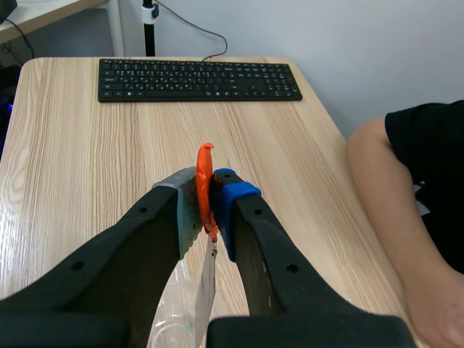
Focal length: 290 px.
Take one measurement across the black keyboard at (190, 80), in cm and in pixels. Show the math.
Actual size ≈ 40.9 cm
Edge pixels: (99, 80), (295, 80)
Size in pixels = 295 - 99 = 196 px
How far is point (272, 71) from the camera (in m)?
0.65
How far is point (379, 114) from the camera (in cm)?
70.0
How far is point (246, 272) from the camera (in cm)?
8.8
